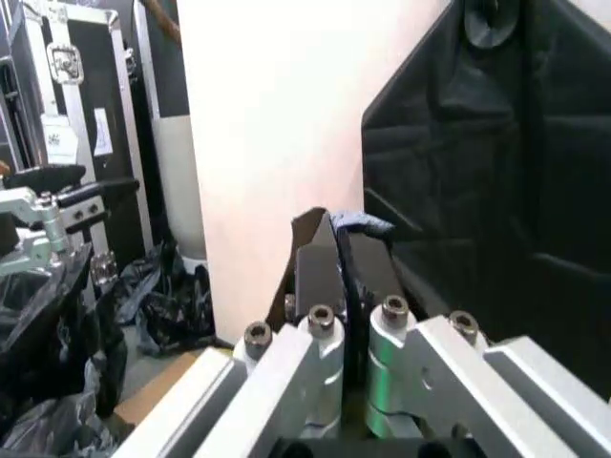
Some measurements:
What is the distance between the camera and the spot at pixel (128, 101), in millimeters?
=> 1002 mm
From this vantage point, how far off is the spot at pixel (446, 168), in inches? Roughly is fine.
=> 16 in
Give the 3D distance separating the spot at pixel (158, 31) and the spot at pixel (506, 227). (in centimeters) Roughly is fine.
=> 128 cm
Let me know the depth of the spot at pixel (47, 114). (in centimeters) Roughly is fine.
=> 85 cm
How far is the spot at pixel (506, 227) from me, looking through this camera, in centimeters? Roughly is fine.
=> 39 cm
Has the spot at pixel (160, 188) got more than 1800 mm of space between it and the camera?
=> nope
